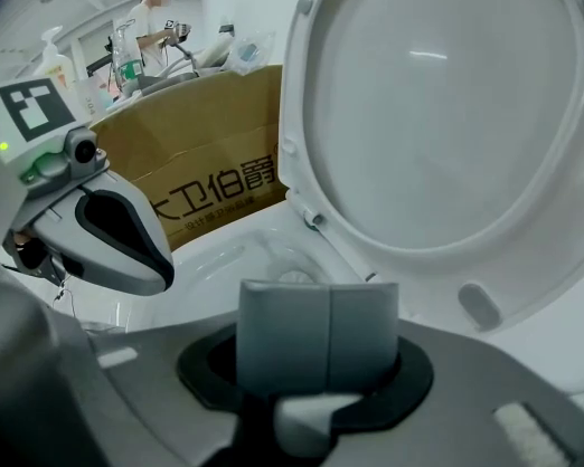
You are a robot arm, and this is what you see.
point column 158, row 248 camera range: 0.112 metres
depth to point column 285, row 359: 0.063 metres
point column 220, row 237 camera distance: 0.323 metres
camera depth of point column 404, row 121: 0.102 metres
